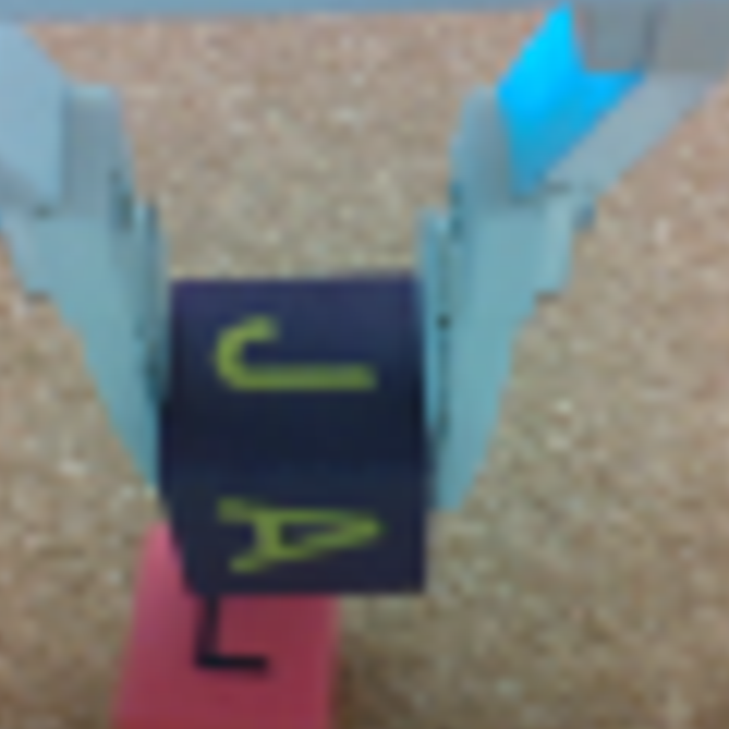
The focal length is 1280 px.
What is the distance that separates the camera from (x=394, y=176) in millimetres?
329

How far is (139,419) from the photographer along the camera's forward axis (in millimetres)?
176

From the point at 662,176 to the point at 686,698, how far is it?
0.470ft

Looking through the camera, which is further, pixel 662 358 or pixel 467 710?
pixel 662 358

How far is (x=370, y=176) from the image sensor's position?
1.080 feet

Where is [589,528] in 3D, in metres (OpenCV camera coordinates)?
(0.046, 0.034, 0.263)

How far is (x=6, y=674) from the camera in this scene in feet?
0.791

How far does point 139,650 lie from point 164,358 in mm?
54

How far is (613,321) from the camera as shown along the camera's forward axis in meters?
0.298

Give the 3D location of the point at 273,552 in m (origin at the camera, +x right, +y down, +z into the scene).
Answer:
(-0.014, 0.029, 0.195)

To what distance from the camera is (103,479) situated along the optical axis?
26.9 centimetres

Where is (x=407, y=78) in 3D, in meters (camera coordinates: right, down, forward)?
(0.011, -0.078, 0.353)

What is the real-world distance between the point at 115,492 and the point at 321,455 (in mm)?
103

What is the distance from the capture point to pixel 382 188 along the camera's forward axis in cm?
32.6

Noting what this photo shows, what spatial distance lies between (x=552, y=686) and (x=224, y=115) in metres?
0.179

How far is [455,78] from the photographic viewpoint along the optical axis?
35.4 cm

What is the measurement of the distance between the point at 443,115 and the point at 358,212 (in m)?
0.043

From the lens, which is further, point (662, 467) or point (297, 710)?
point (662, 467)

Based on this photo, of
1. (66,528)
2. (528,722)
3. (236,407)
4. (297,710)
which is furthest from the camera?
(66,528)

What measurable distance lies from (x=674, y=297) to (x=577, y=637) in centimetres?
9.4

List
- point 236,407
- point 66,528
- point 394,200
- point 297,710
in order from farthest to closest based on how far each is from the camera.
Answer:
1. point 394,200
2. point 66,528
3. point 297,710
4. point 236,407

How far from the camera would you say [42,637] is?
0.807 feet

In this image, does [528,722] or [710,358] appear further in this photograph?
[710,358]
